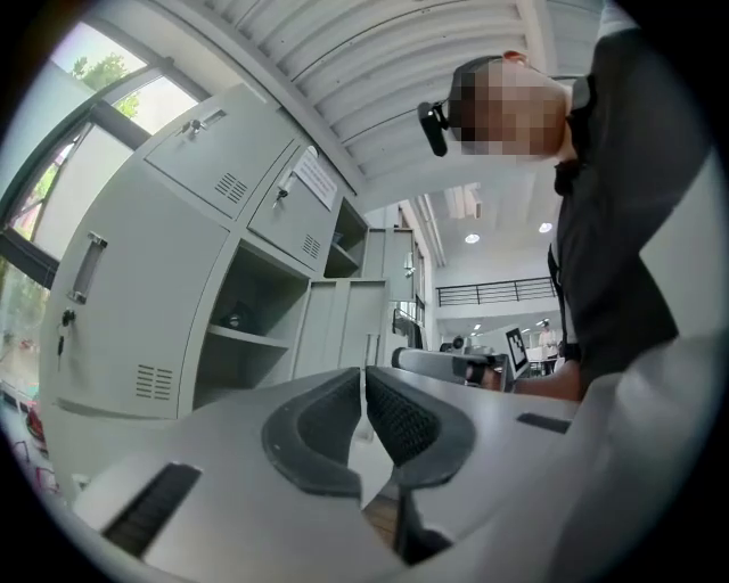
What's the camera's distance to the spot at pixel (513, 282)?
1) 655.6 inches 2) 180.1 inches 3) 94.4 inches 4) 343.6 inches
2
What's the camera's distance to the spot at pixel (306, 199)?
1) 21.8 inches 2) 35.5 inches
1
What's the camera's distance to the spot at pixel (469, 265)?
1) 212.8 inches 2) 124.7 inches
1
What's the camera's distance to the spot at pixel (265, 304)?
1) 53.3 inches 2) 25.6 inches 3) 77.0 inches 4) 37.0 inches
2
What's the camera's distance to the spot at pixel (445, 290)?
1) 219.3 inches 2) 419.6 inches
1
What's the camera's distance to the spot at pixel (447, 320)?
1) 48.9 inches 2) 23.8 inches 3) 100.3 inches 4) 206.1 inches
4
